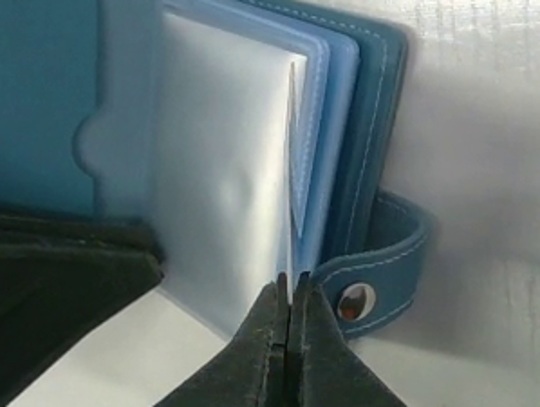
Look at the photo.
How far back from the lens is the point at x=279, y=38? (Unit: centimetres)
17.2 centimetres
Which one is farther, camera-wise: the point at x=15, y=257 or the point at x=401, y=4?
the point at x=15, y=257
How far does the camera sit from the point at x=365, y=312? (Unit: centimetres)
16.1 centimetres
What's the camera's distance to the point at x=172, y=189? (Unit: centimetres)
21.5 centimetres
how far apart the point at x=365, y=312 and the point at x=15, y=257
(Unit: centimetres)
9.9 centimetres
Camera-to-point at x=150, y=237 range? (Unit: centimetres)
22.6 centimetres
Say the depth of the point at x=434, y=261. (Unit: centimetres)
17.9 centimetres
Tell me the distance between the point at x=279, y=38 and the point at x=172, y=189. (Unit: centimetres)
6.3 centimetres
